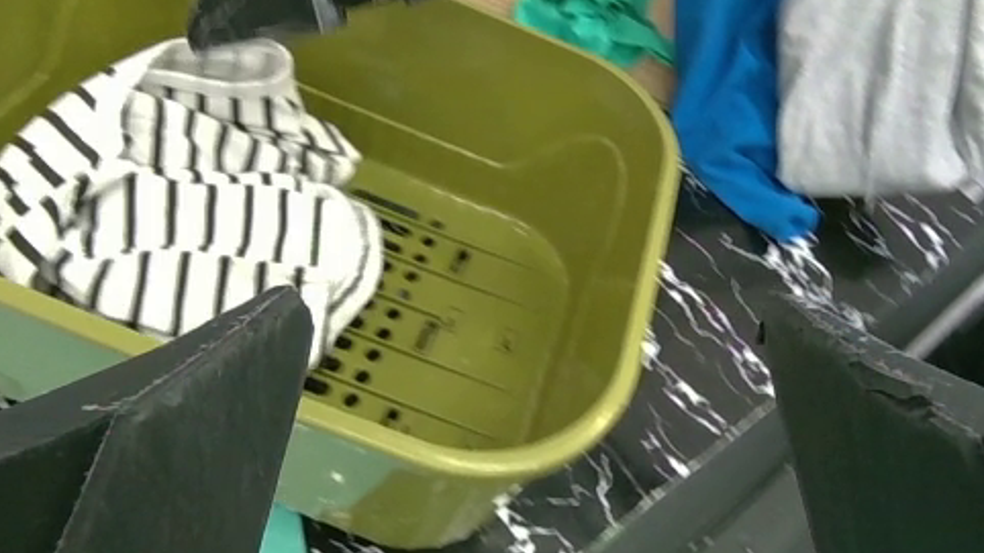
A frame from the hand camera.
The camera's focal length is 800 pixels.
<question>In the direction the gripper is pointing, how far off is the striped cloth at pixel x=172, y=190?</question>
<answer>176 mm.</answer>
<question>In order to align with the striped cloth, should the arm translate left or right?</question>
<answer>Left.</answer>
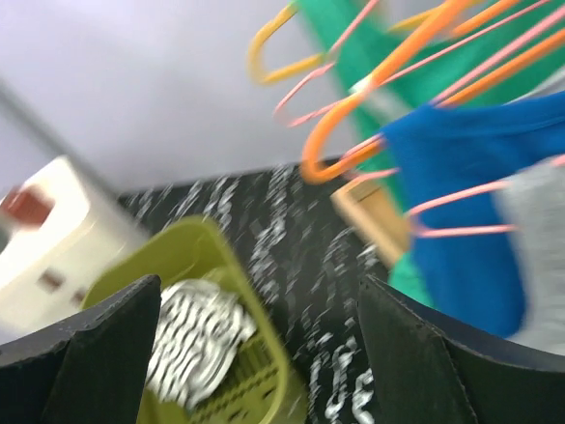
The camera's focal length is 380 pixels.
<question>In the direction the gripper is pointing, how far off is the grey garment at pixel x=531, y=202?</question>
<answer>64 mm.</answer>
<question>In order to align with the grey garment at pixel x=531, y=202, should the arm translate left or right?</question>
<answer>Right.</answer>
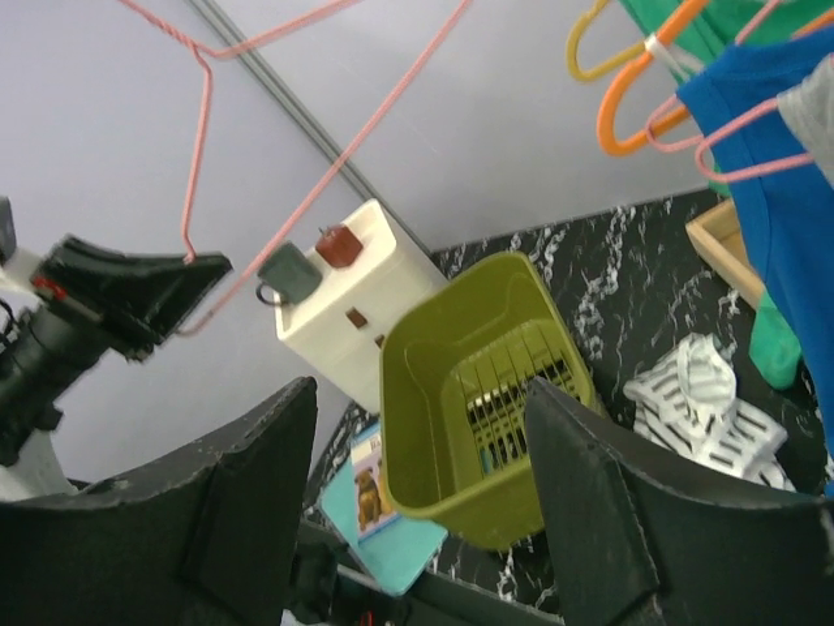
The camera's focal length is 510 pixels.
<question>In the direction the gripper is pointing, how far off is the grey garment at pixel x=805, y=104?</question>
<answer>177 mm.</answer>
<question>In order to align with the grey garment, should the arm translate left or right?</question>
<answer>Right.</answer>
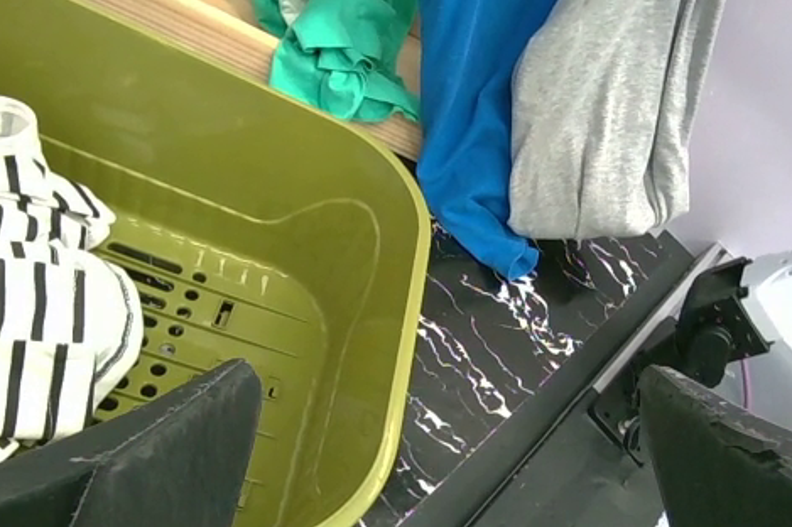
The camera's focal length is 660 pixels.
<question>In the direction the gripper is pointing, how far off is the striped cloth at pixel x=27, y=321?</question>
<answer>113 mm.</answer>
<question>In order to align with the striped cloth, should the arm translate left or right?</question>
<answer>Left.</answer>
